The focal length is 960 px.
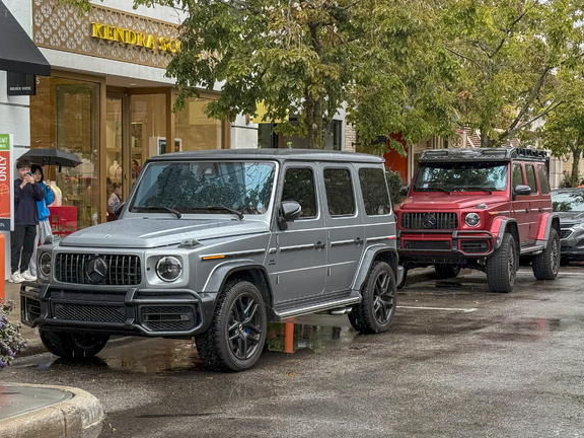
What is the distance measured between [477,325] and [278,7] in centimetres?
634

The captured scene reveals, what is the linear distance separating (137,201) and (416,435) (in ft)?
14.3

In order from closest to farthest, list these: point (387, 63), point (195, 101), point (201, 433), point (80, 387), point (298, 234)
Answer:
point (201, 433) → point (80, 387) → point (298, 234) → point (387, 63) → point (195, 101)

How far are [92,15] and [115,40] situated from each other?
0.68 metres

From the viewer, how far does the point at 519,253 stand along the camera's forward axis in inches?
604

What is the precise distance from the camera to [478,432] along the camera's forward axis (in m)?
6.23

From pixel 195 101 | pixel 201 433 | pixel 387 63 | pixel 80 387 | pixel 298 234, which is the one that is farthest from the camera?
pixel 195 101

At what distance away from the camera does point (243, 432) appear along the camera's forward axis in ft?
20.4

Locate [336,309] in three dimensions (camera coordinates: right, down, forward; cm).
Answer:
(46, 95, 1003)

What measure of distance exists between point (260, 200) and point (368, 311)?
2.05 m

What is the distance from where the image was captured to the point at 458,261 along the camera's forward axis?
1459 centimetres

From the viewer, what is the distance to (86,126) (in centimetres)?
1797

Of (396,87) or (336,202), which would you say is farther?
(396,87)

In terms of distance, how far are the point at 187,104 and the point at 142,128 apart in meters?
1.16

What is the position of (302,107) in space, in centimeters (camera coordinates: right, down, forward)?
(19, -202, 1742)

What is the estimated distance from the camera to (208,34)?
625 inches

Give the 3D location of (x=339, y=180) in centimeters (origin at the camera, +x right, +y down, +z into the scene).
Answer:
(50, -41, 1026)

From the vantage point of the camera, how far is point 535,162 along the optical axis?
16975 millimetres

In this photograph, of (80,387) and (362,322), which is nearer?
(80,387)

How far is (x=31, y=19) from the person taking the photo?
15.6m

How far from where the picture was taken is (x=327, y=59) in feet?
51.6

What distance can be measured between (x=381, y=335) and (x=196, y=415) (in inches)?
164

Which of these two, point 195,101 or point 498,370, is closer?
point 498,370
